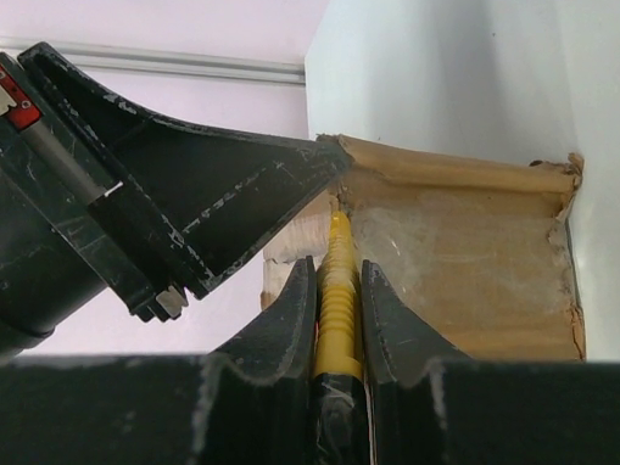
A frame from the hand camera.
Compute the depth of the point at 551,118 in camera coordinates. 256mm
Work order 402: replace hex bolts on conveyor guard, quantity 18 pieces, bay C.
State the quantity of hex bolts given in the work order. 18 pieces
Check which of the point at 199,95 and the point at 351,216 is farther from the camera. the point at 199,95
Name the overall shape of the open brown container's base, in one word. rectangular
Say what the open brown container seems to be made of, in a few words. cardboard or thick paper
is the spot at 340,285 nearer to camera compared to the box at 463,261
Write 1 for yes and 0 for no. 1
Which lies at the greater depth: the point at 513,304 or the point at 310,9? the point at 310,9
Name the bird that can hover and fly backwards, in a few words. the hummingbird
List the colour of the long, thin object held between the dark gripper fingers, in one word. yellow
